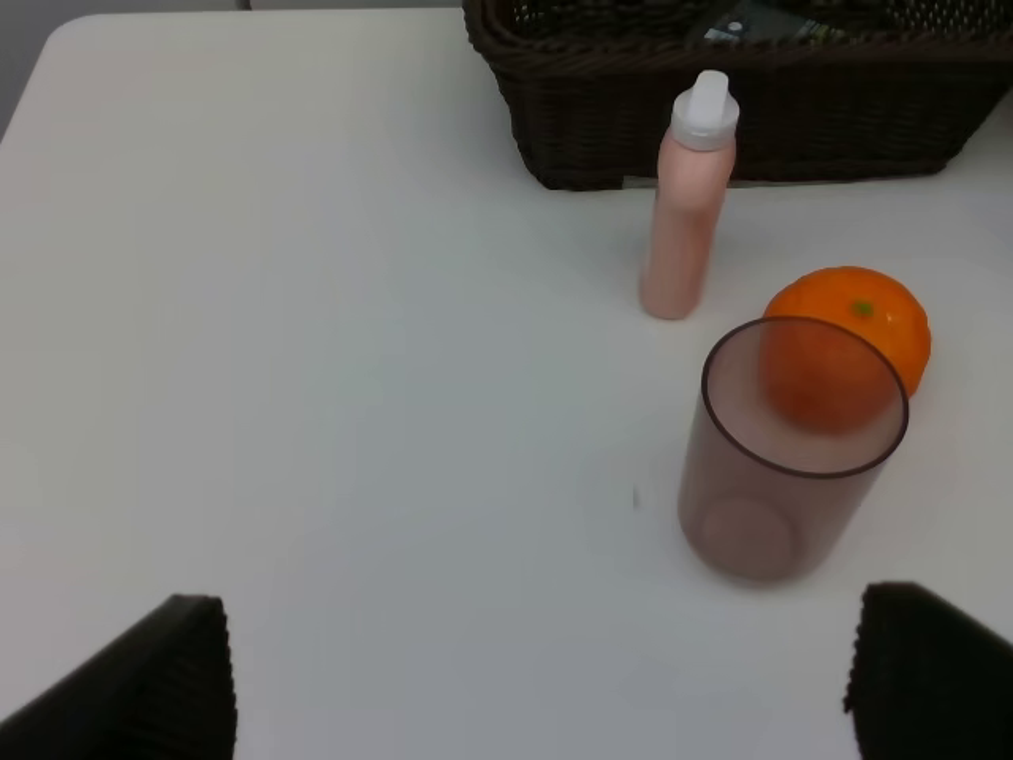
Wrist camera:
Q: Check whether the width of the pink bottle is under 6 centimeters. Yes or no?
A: yes
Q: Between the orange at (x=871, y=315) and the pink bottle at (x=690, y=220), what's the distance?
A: roughly 8.8 centimeters
